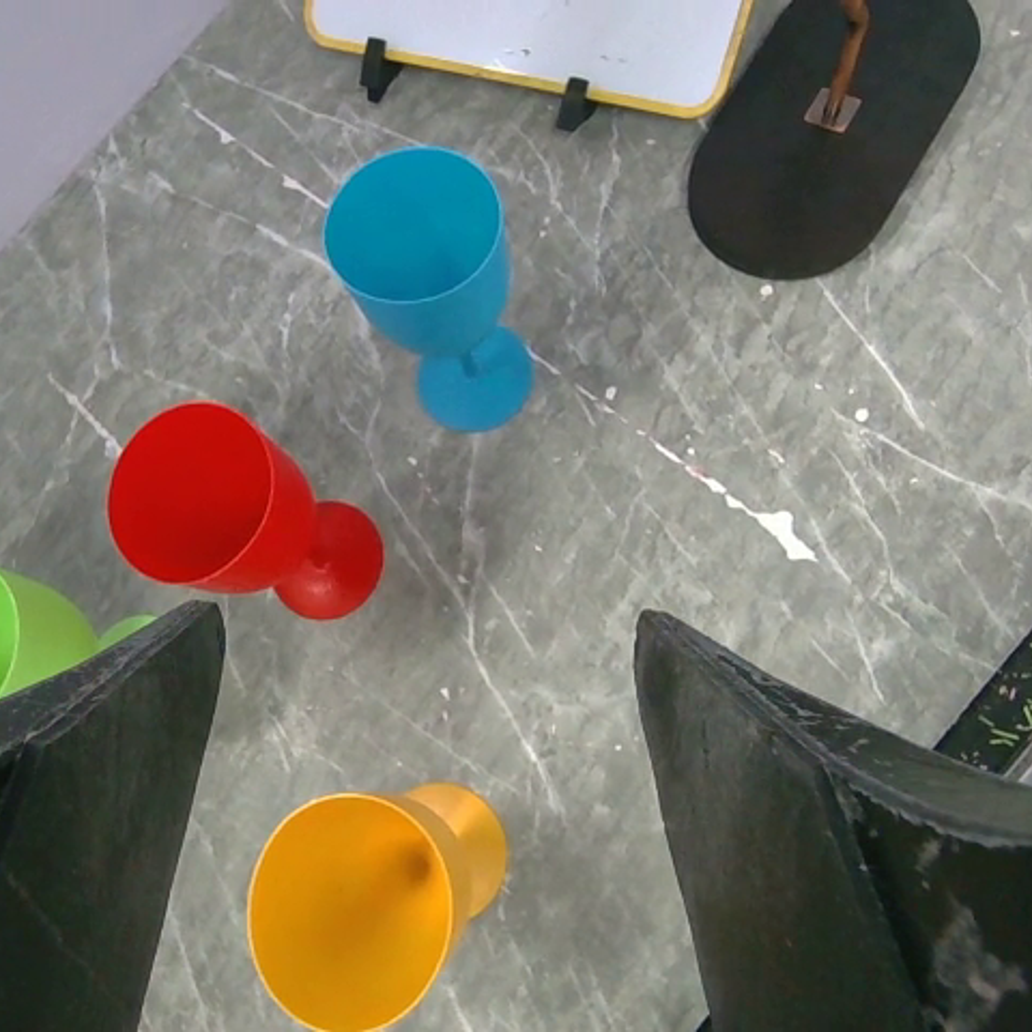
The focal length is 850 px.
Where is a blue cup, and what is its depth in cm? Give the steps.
Location: (416, 237)
Endpoints: (379, 330), (506, 246)
Apparent size = sqrt((506 - 379)**2 + (330 - 246)**2) = 152 px
Actual size ~ 7.2 cm
Depth = focal length * actual size / apparent size = 850 * 7.2 / 152 = 40.3 cm
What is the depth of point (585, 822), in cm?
45.7
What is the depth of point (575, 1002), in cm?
43.7
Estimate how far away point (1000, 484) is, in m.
0.450
